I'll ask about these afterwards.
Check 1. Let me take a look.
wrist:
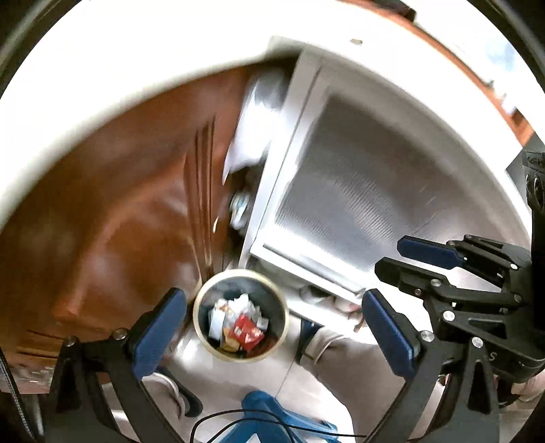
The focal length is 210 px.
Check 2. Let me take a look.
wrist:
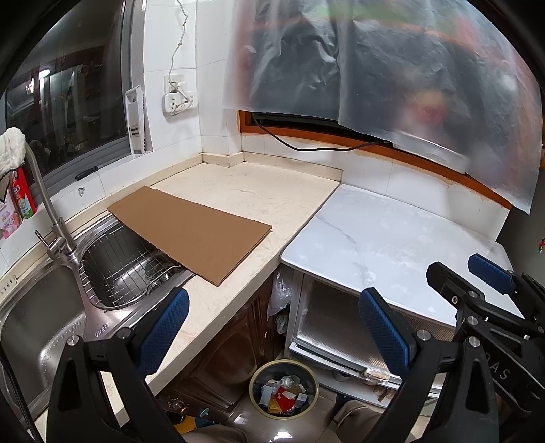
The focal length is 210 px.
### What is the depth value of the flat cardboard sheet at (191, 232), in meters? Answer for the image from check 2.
0.402

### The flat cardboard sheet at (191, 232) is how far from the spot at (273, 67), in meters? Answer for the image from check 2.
0.509

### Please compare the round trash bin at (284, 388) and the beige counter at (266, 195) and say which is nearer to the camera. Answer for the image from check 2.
beige counter

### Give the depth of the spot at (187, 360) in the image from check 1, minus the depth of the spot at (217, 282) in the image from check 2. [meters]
0.245

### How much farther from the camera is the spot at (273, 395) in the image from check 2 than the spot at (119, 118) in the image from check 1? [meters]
0.554

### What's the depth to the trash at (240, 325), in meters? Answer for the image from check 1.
0.569

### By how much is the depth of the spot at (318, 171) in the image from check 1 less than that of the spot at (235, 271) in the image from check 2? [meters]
0.080

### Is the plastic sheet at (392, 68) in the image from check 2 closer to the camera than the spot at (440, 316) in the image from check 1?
no

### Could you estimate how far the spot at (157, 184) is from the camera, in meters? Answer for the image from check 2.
0.637

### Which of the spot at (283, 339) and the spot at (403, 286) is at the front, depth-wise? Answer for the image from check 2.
spot at (403, 286)

